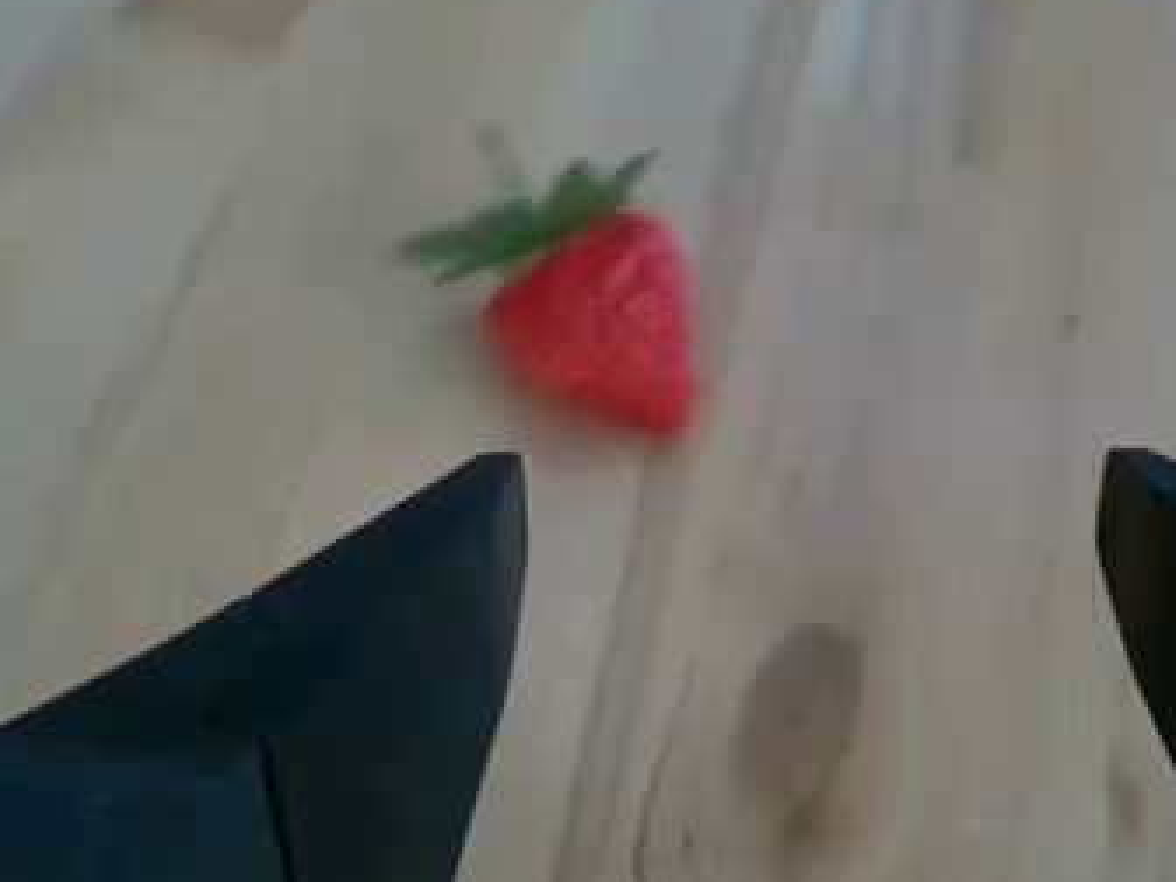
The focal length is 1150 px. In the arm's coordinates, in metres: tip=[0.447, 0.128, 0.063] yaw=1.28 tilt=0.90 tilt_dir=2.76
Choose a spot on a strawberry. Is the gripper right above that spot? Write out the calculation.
Strawberry: at (600, 327)
Going straight down, the gripper lands at: (747, 675)
Gap right in the picture ≈ -0.025 m
Gap up in the picture ≈ 0.044 m
Picture right, in the arm's axes = (cos(yaw), sin(yaw)) = (cos(1.28), sin(1.28)) = (0.287, 0.958)
Picture up, in the arm's axes = (-sin(yaw), cos(yaw)) = (-0.958, 0.287)
Move = gap right * picture right + gap up * picture up = -0.025 * (0.287, 0.958) + 0.044 * (-0.958, 0.287) = (-0.049, -0.011) m
Goal = tip + move = (0.447, 0.128) + (-0.049, -0.011) = (0.398, 0.117) m
Length of the move = sqrt((-0.049)^2 + (-0.011)^2) = 0.050 m
Lined up (within 0.02 m)? 0.050 >= 0.02, so no
